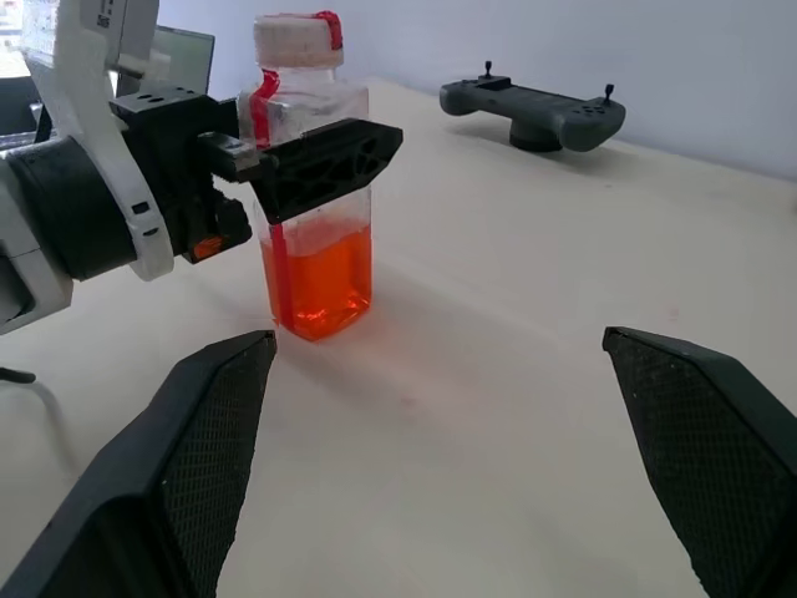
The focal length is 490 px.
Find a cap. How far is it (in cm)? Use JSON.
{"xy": [289, 40], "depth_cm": 21.0}
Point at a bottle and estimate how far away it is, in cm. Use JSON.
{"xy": [316, 252], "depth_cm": 26.3}
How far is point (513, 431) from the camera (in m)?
0.228
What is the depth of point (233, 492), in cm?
7.6
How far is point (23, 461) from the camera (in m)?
0.209
